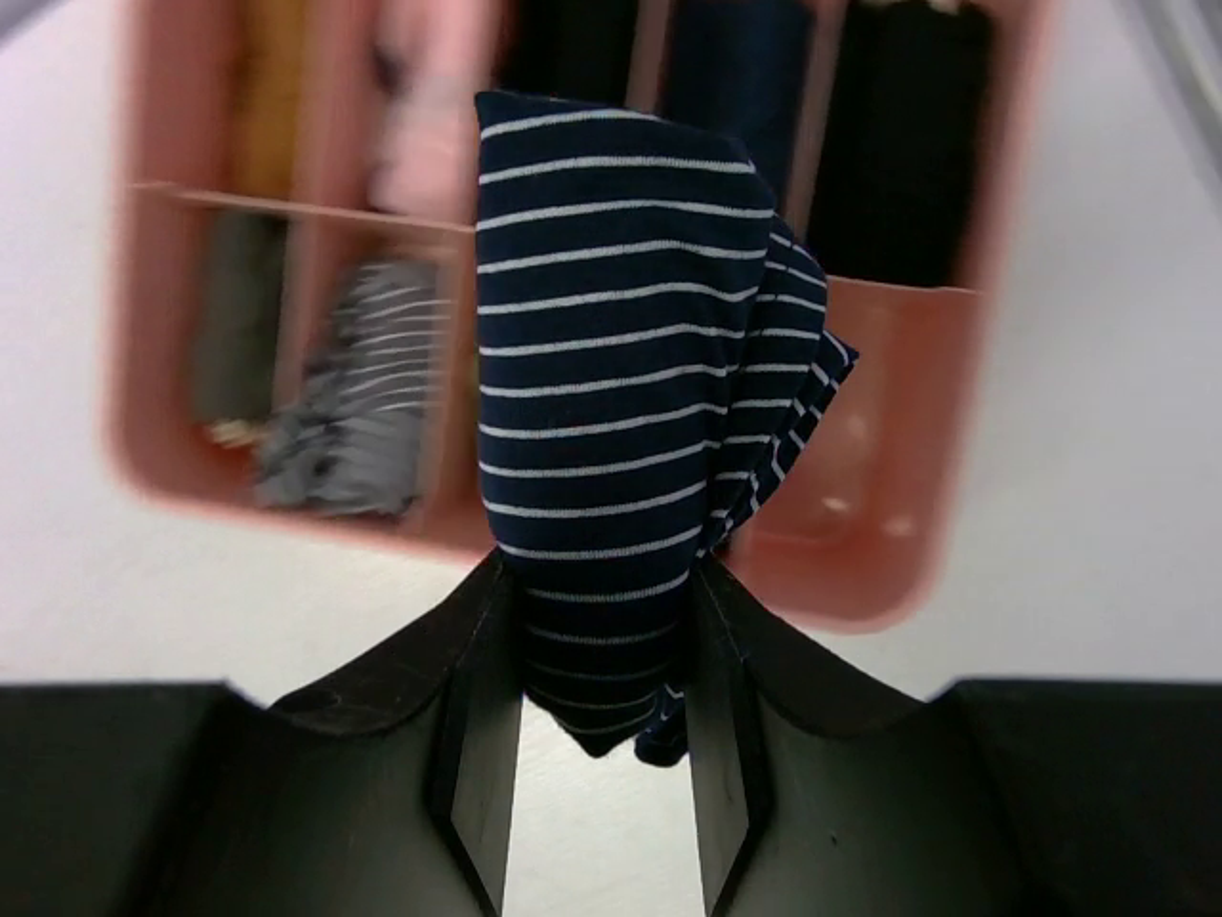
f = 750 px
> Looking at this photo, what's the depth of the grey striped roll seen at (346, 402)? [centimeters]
About 28.6 centimeters.
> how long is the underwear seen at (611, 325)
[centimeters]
About 9.6 centimeters.
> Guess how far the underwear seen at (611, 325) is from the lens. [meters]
About 0.116 meters.
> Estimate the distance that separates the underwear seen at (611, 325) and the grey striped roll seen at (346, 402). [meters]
About 0.198 meters.
